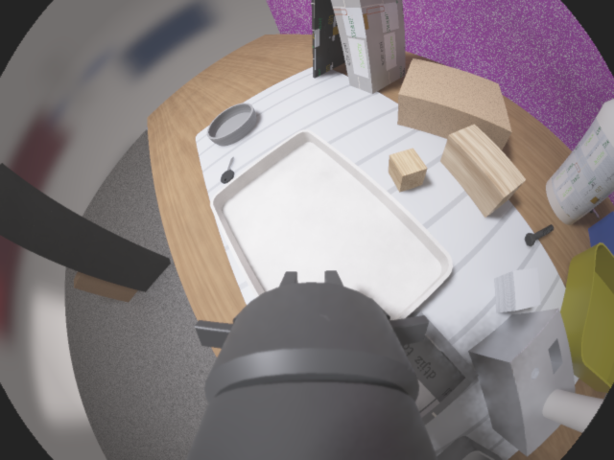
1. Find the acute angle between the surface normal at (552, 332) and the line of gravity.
0 degrees.
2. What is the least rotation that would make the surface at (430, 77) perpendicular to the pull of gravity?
0 degrees.
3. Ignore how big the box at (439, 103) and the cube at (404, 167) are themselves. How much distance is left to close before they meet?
62 millimeters.
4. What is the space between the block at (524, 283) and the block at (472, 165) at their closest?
61 millimeters.
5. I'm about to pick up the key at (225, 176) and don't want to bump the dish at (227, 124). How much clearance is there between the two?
33 millimeters.
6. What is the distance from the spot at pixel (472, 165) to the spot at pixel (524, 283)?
115 millimeters.
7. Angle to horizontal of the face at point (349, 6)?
90 degrees.
